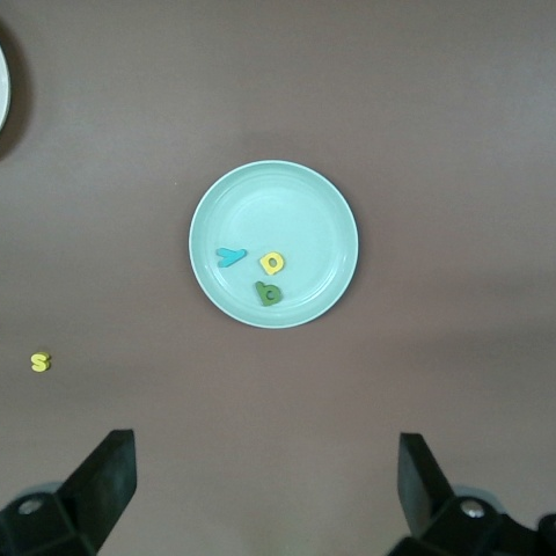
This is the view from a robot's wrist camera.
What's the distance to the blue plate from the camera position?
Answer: 53.6 centimeters
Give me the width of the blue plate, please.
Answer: 19.8 centimeters
